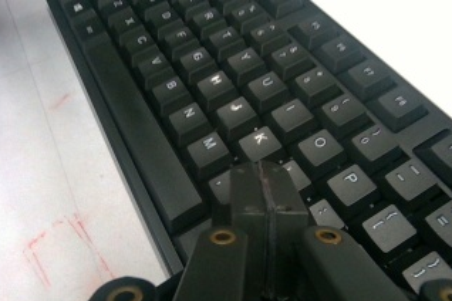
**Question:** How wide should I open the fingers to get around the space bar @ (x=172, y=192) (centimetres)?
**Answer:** Approximately 1.5 centimetres

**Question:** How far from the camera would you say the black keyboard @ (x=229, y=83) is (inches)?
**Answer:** Approximately 5.5 inches

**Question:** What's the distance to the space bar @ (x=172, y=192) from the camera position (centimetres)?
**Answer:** Approximately 12.1 centimetres

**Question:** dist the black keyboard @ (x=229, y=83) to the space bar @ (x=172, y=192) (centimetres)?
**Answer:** Approximately 5.7 centimetres

